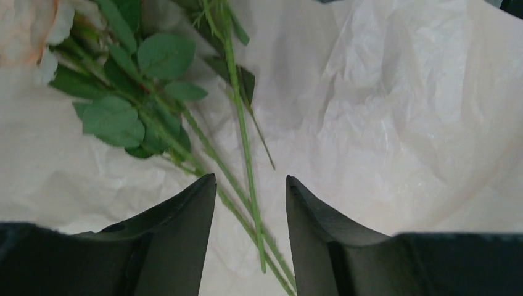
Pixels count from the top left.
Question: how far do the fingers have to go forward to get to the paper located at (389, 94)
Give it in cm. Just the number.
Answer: 9.9

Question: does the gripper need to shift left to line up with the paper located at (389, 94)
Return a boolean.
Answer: false

